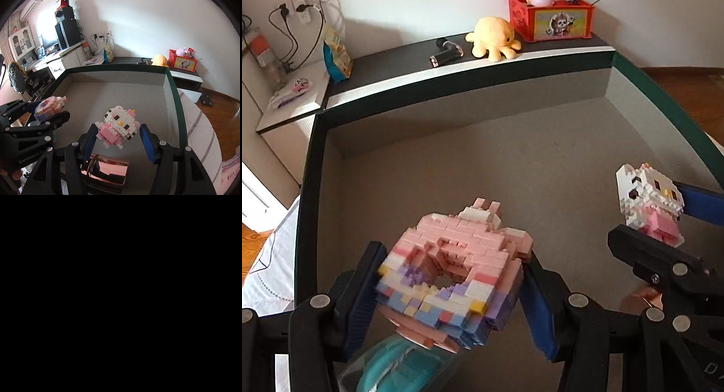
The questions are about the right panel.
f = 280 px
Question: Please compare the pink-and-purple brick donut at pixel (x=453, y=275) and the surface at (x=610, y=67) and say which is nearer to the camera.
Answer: the pink-and-purple brick donut at pixel (x=453, y=275)

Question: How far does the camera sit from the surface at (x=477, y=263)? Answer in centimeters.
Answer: ~8.7 cm

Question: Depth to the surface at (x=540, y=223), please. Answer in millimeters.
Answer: ~182 mm

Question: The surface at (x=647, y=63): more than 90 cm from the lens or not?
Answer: yes

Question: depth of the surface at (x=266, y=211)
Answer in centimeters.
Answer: ~85.7 cm

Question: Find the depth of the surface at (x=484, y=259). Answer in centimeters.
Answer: ~8.8 cm

